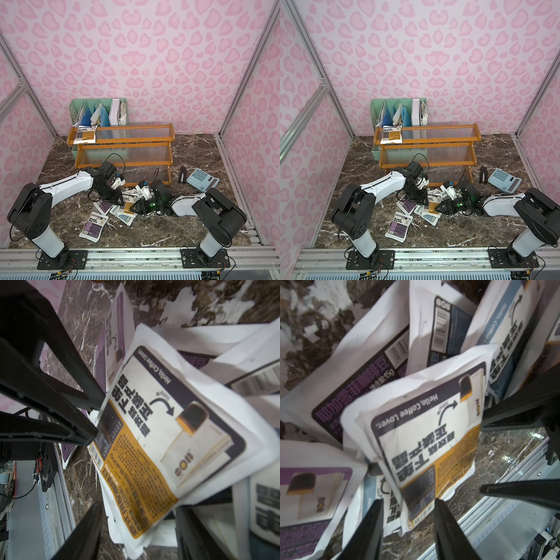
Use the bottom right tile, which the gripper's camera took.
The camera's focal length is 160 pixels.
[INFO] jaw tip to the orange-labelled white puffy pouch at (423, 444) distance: 3.9 centimetres
